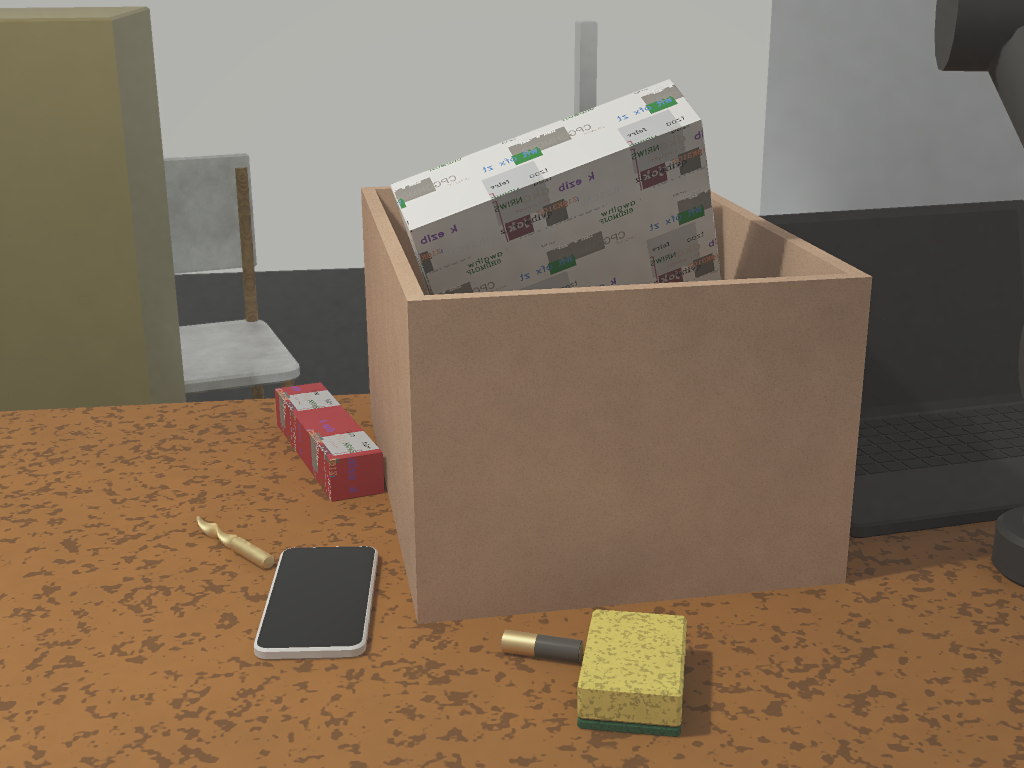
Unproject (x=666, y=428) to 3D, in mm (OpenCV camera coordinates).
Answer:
(100, 29, 826)

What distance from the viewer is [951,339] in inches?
46.91

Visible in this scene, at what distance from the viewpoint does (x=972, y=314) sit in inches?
47.12

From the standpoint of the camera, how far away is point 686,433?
0.830 meters

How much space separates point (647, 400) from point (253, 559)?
0.312 m

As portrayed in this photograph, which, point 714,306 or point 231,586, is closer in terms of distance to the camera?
point 714,306

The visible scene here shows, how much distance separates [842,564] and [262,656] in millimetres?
398

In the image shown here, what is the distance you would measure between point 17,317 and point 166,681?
122.8cm

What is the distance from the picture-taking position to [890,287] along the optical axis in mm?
1176

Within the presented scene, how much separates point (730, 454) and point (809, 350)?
85 mm

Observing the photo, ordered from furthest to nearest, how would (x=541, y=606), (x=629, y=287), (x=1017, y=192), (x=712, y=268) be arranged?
(x=1017, y=192), (x=712, y=268), (x=541, y=606), (x=629, y=287)

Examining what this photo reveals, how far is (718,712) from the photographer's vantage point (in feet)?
2.426

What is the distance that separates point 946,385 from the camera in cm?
119.0

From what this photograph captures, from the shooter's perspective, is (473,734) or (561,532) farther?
(561,532)

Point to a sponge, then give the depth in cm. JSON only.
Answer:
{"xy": [633, 673], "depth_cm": 72.6}

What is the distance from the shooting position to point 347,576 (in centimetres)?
88.5

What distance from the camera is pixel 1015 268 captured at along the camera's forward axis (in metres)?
1.208

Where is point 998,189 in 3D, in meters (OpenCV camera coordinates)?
(1.813, -0.725, 4.742)
